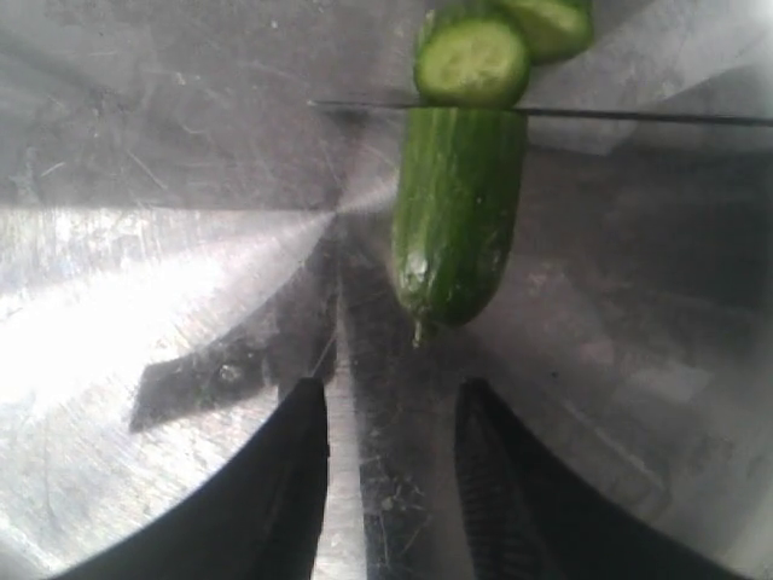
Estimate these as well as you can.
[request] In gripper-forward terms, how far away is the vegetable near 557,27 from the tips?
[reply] About 0.029 m, forward only.
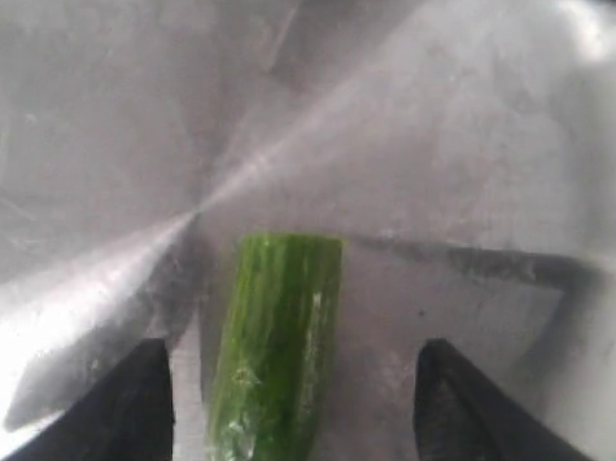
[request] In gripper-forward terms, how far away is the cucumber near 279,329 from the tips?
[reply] About 0.022 m, forward only.
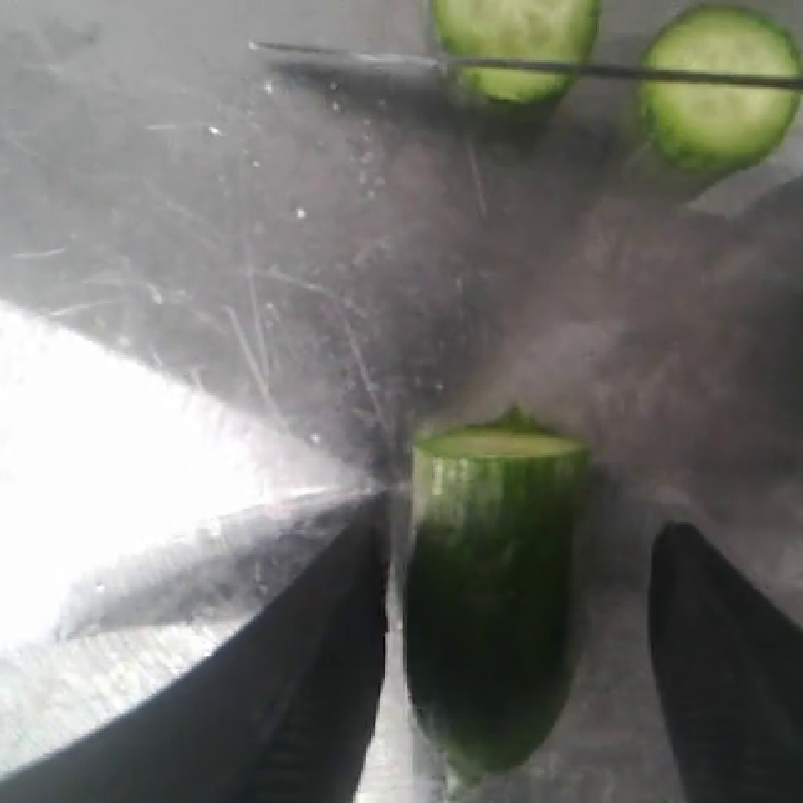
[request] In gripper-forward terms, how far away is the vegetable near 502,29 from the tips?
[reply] About 0.030 m, forward only.
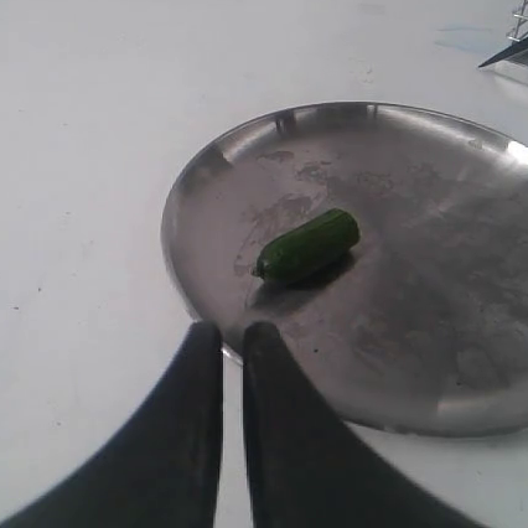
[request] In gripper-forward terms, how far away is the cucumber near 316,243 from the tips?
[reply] About 0.191 m, forward only.
